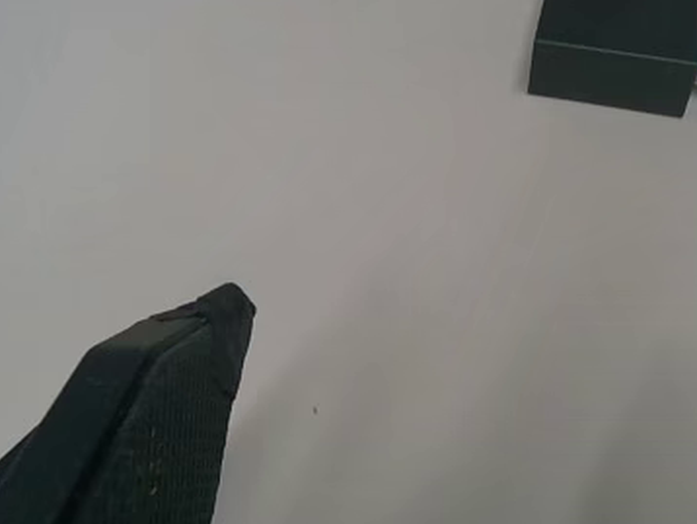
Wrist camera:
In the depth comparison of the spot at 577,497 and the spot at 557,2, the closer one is the spot at 577,497.
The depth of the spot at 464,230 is 183 millimetres.
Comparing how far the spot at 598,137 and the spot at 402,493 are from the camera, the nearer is the spot at 402,493.
